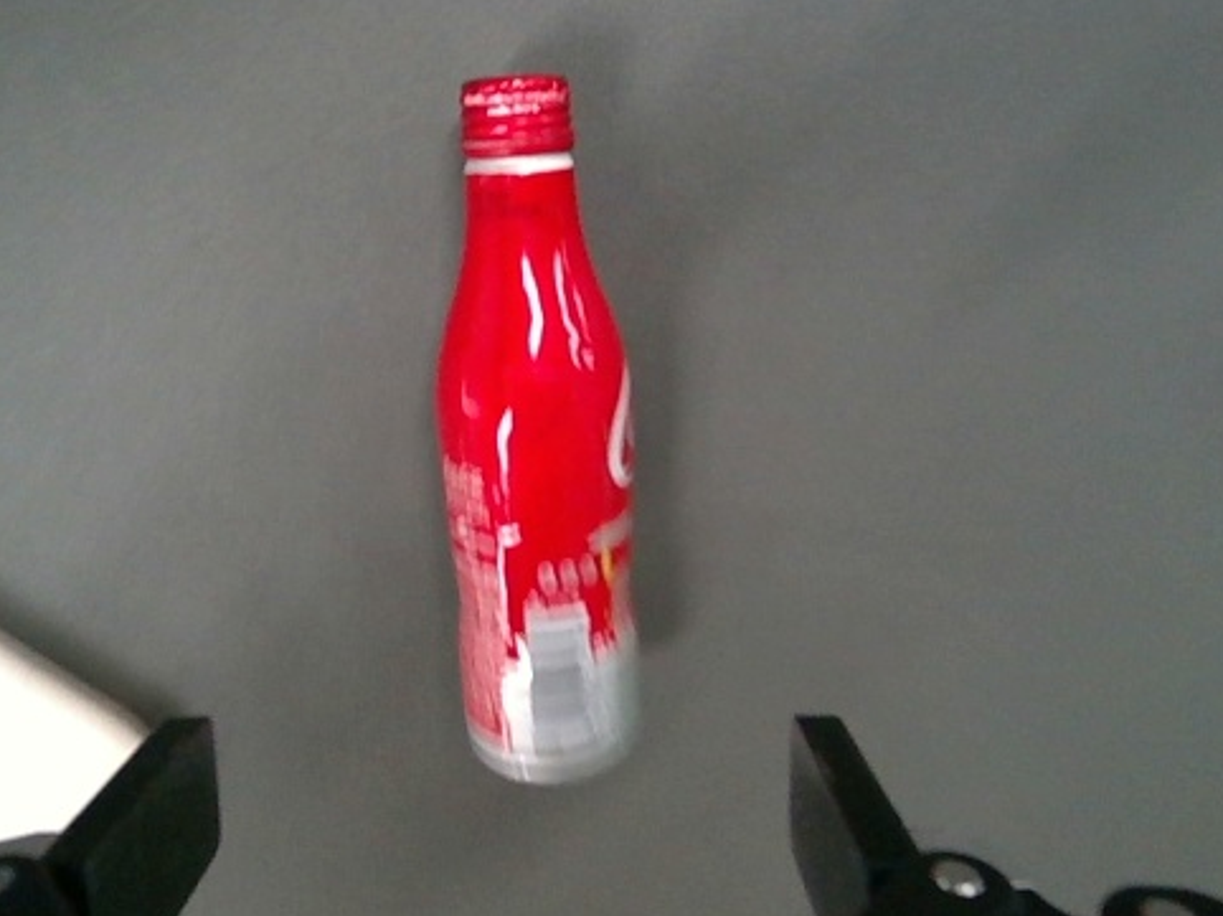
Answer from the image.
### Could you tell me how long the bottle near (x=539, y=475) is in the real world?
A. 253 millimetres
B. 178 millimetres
B

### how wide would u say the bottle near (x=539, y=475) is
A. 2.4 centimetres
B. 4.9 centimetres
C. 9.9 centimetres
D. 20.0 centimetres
B

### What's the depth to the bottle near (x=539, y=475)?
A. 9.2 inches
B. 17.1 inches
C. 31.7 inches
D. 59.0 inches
A

